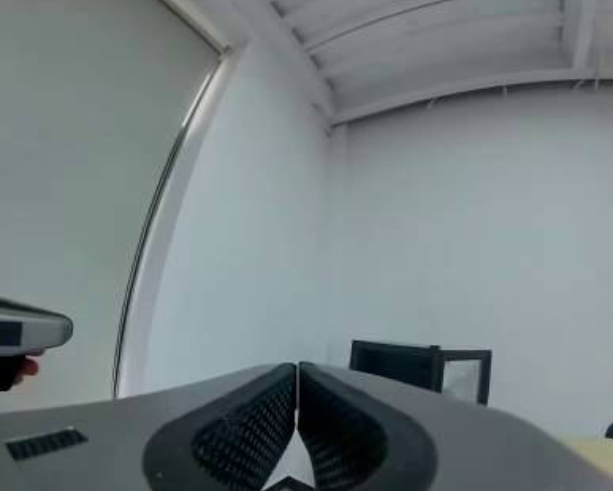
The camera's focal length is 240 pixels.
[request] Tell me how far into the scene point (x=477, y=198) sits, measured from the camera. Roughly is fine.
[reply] 1.4 metres
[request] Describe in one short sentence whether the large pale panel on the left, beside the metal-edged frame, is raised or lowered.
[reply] The large pale panel is lowered.
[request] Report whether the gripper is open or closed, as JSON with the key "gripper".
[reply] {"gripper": "closed"}
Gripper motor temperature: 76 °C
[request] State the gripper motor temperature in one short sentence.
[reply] The gripper motor temperature is 76 °C.
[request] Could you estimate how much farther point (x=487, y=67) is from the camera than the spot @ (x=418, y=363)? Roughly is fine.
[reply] 0.4 metres
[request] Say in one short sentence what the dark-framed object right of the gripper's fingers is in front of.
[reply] The dark-framed object is in front of a white wall.
